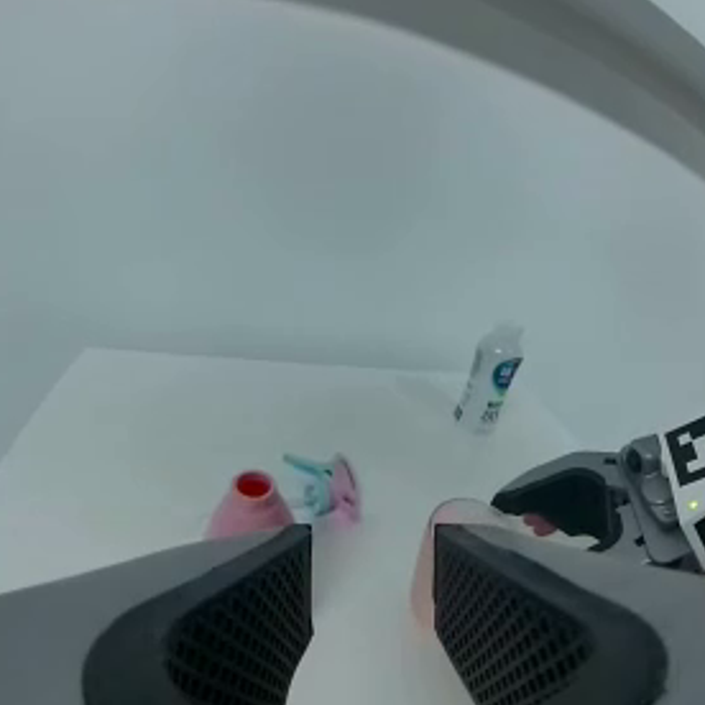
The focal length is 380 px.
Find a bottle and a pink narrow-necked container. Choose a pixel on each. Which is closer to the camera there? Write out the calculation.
Bottle: pixel (496, 358), depth ≈ 52.4 cm
Pink narrow-necked container: pixel (254, 507), depth ≈ 20.9 cm
Depths: 20.9 < 52.4
Answer: pink narrow-necked container
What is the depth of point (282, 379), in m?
0.595
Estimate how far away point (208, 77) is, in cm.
47.2
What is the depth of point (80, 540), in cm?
27.3
